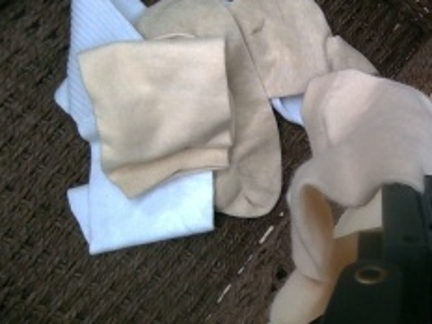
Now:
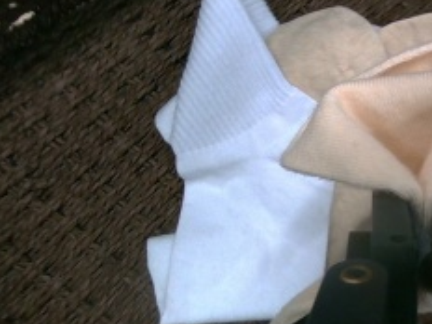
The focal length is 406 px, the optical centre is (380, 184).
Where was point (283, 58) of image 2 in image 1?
[150, 36]
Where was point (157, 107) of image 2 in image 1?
[55, 86]
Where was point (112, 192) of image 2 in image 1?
[31, 158]
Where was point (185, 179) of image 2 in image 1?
[89, 141]
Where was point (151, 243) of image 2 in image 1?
[71, 193]
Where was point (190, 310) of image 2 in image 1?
[112, 237]
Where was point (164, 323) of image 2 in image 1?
[93, 250]
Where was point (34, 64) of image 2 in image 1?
out of view
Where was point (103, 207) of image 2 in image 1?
[26, 171]
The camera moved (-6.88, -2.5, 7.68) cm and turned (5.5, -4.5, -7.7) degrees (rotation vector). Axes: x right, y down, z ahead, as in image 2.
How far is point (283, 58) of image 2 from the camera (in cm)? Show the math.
In image 1: (150, 36)
Lens distortion: small
With the camera's turn undone = (150, 36) rotated by (-5.5, 4.5, 7.7) degrees = (214, 58)
Disparity in x = 214 − 283 = -69 px
Pixels from centre = 214 − 380 = -166 px
Depth = (focal length × move right − pixels from centre × move ahead) / disparity = (406 × (-6.88) − (-166) × 7.68) / (-69) = (-2793.28 − (-1274.88)) / (-69) = -1518.4 / (-69) = 22.0 cm
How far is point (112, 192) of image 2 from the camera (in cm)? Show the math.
In image 1: (31, 158)
Lens distortion: small
With the camera's turn undone = (31, 158) rotated by (-5.5, 4.5, 7.7) degrees = (89, 156)
Disparity in y = 156 − 192 = -36 px
Pixels from centre = 156 − 184 = -28 px
Depth = (focal length × move down − pixels from centre × move ahead) / disparity = (406 × (-2.5) − (-28) × 7.68) / (-36) = (-1015 − (-215.04)) / (-36) = -799.96 / (-36) = 22.2 cm
